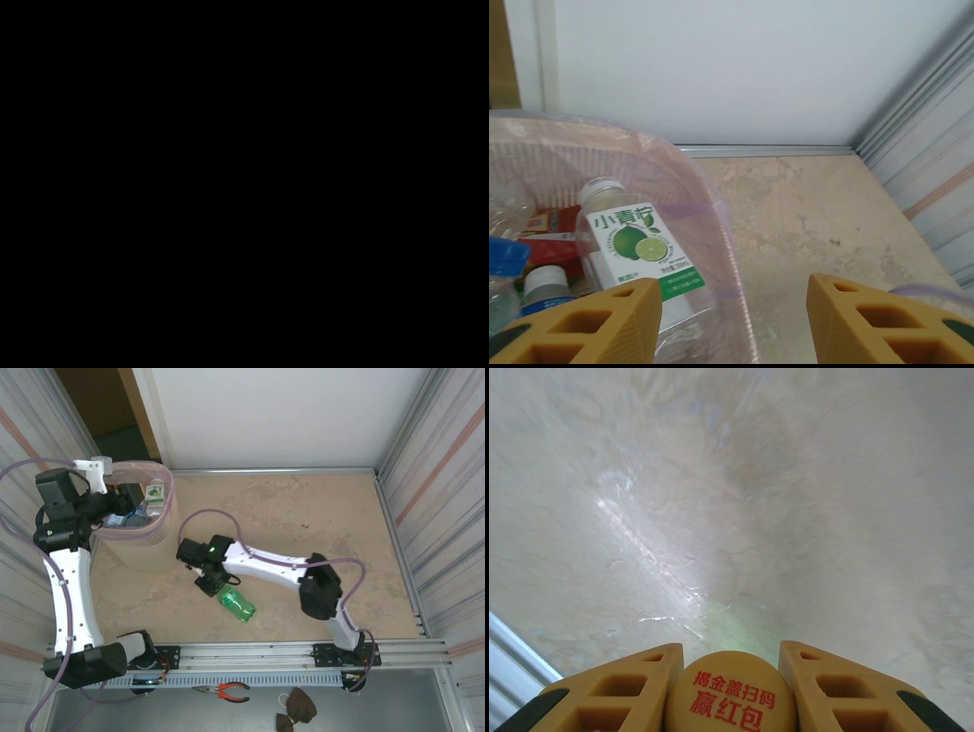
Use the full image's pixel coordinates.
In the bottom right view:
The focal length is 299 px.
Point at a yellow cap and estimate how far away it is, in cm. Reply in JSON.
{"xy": [731, 695], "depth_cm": 6.7}
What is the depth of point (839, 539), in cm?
17.8
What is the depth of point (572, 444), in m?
0.17
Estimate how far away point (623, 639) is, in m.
0.20
